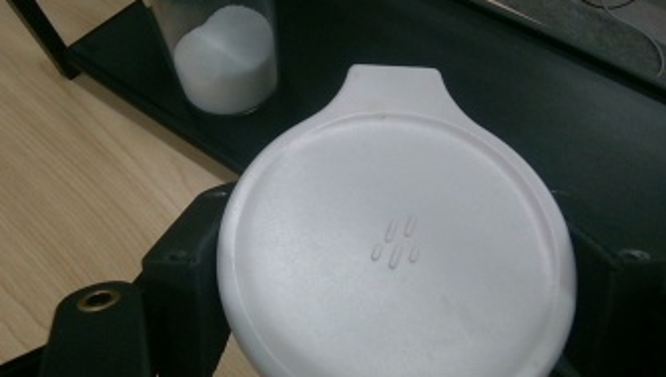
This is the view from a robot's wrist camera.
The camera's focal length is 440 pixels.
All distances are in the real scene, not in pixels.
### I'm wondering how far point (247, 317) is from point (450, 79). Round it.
I'd say 23 cm.

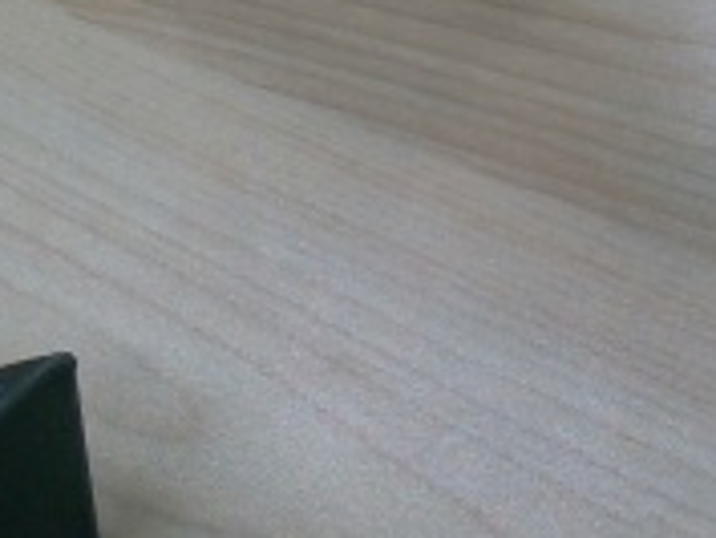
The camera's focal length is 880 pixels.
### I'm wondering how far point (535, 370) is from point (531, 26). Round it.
I'd say 6 cm.

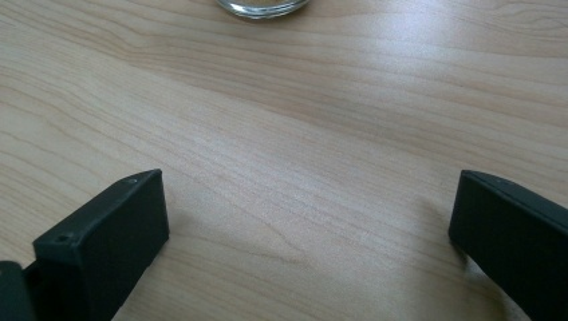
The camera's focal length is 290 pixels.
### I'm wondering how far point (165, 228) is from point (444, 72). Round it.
I'd say 13 cm.

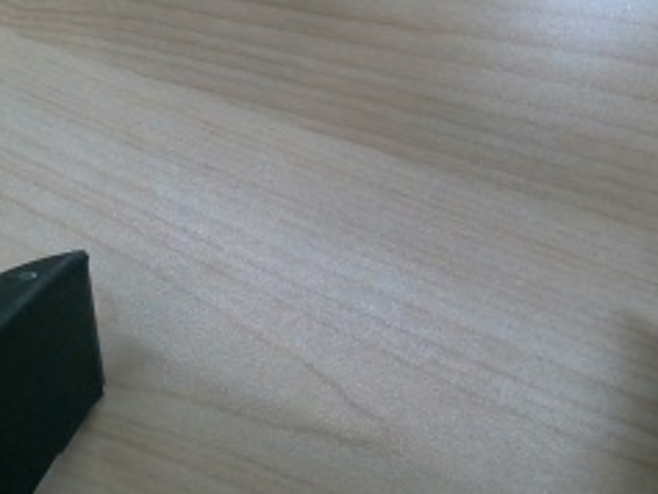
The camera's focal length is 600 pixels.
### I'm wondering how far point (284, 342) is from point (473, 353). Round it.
I'd say 3 cm.

